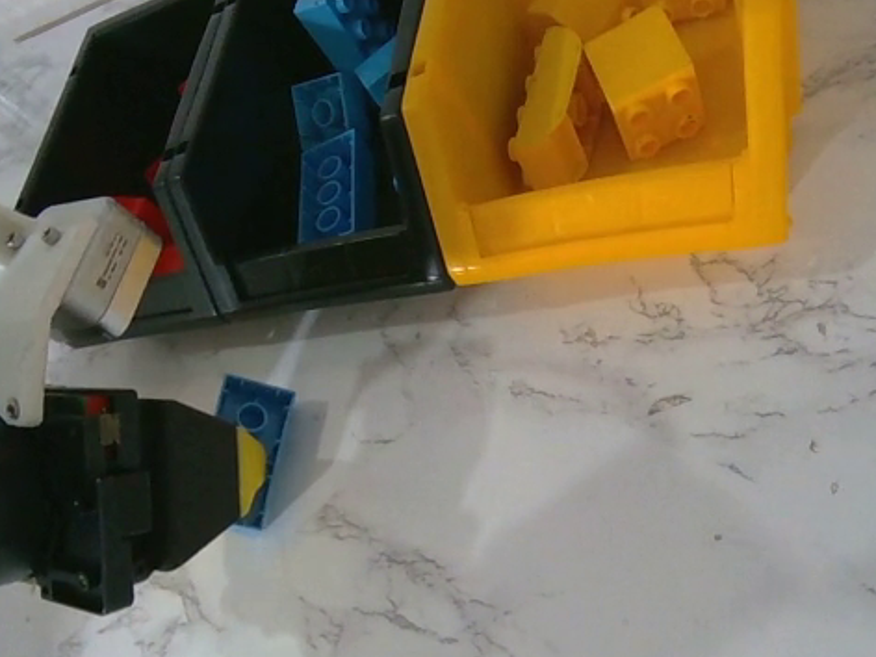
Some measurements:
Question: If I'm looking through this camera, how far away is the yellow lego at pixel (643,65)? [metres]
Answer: 0.271 m, roughly.

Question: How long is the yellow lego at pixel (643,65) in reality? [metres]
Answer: Roughly 0.049 m.

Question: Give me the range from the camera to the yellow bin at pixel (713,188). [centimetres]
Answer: The camera is 23.0 cm from the yellow bin at pixel (713,188).

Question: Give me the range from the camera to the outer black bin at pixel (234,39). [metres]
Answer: That's 0.339 m.

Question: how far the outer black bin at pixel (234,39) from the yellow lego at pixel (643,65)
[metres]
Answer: Best guess: 0.191 m.

